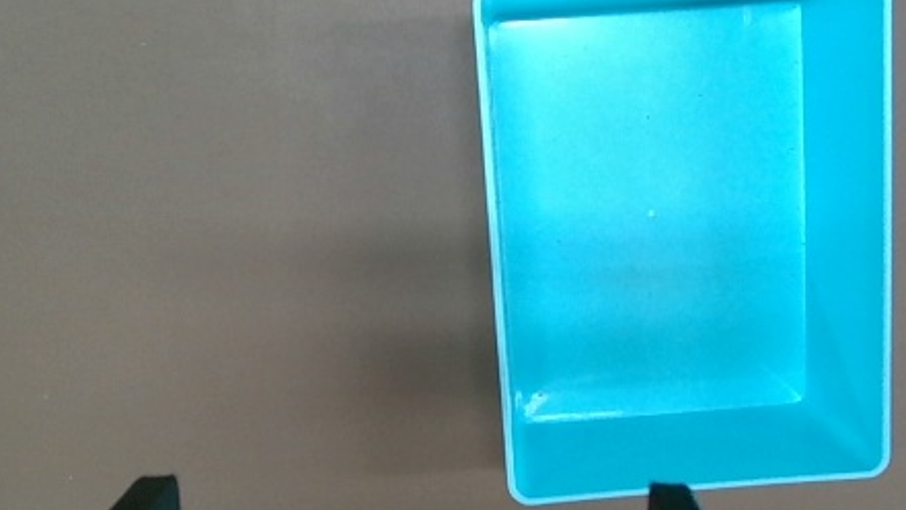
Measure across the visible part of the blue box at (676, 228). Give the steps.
Actual size ≈ 25.5 cm
Edge pixels: (492, 242), (889, 214)
Size in pixels = √((889 - 492)² + (242 - 214)²) = 398 px
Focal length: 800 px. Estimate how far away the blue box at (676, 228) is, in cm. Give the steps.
Distance from the camera = focal length × actual size / size in pixels = 800 × 25.5 / 398 = 51.3 cm
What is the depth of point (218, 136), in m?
0.563
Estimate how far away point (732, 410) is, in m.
0.590
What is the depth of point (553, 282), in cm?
57.8
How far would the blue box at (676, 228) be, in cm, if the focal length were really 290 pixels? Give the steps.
Distance from the camera = focal length × actual size / size in pixels = 290 × 25.5 / 398 = 18.6 cm
